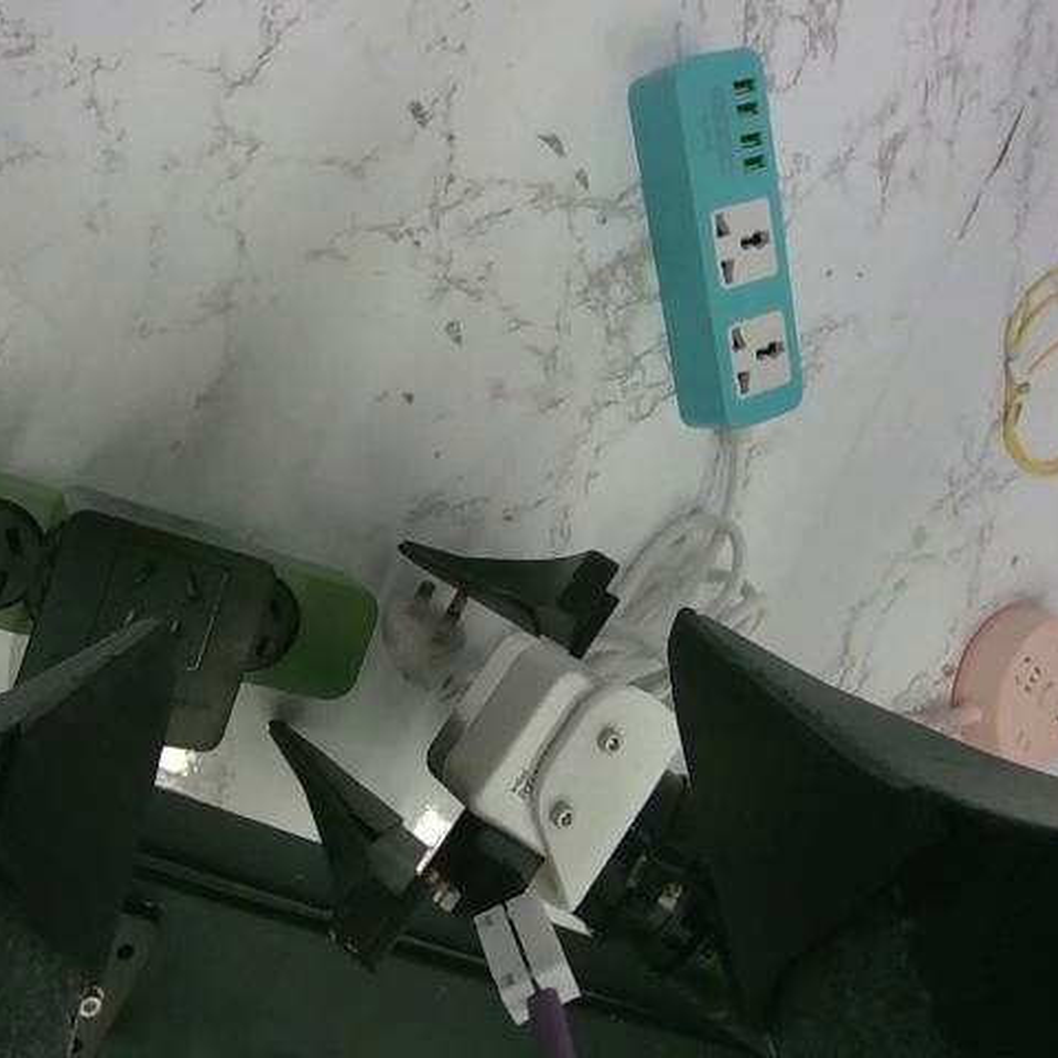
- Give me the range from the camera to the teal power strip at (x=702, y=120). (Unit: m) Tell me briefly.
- The teal power strip at (x=702, y=120) sits 0.355 m from the camera.
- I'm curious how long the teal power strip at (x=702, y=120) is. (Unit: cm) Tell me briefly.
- The real-world length of the teal power strip at (x=702, y=120) comes to approximately 15.6 cm.
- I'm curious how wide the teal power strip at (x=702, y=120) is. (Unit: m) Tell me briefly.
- The width of the teal power strip at (x=702, y=120) is 0.057 m.
